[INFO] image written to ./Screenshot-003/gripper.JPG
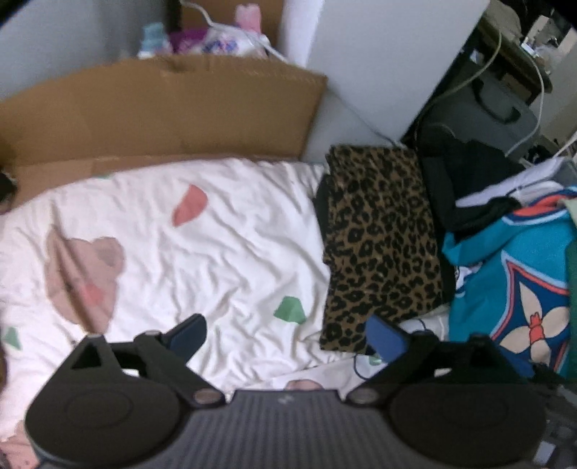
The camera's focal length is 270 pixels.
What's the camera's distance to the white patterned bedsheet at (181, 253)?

15.1 inches

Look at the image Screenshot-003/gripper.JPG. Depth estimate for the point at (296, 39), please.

13.5 inches

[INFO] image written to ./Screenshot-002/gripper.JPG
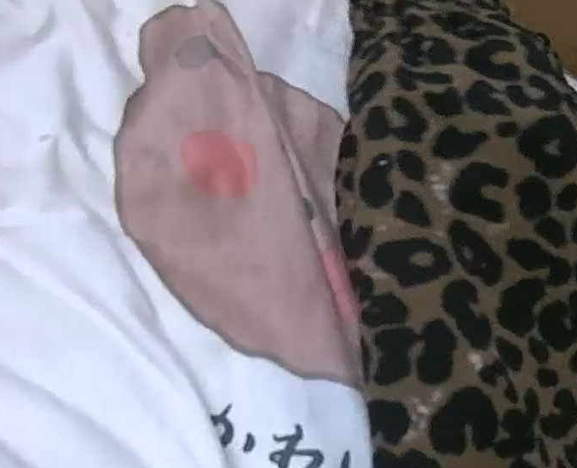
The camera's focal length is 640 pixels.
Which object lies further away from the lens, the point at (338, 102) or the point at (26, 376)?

The point at (338, 102)

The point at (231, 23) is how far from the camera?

14.1 inches

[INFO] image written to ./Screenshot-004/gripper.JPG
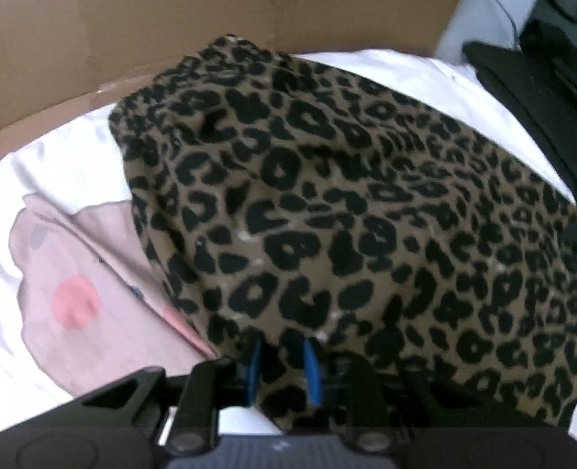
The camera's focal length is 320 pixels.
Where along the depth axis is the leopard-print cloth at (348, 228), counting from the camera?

7.4 inches

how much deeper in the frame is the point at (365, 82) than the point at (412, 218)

2.8 inches

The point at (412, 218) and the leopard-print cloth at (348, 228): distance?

1.8 inches

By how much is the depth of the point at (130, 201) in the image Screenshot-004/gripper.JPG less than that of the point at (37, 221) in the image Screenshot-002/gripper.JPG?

1.9 inches

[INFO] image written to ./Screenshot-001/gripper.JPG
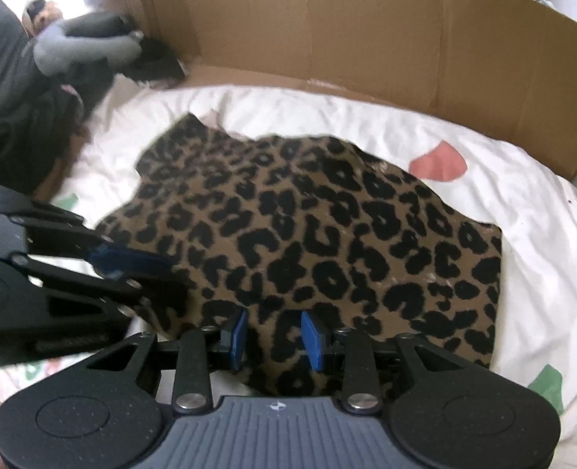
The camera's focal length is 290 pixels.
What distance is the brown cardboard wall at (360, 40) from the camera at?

10.8 inches

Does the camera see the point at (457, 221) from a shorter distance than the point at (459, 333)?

No

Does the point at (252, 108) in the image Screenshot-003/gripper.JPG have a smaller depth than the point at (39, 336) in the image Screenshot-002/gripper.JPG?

No

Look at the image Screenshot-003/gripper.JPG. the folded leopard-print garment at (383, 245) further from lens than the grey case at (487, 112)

No

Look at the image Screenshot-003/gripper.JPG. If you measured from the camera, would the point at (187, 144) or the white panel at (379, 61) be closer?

The white panel at (379, 61)

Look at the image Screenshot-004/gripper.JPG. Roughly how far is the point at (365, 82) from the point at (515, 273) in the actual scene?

8.1 inches

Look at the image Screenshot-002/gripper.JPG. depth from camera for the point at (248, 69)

13.4 inches

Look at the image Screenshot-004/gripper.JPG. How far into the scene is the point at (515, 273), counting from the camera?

7.4 inches

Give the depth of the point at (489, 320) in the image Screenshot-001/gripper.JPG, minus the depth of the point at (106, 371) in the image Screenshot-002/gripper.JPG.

-3.2 inches

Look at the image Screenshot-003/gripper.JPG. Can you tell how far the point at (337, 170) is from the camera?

16.0 inches

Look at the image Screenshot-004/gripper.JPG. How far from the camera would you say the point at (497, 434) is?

1.9 inches

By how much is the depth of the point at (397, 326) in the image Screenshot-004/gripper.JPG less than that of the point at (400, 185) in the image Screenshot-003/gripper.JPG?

9.5 inches

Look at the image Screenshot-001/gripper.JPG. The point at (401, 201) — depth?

7.7 inches

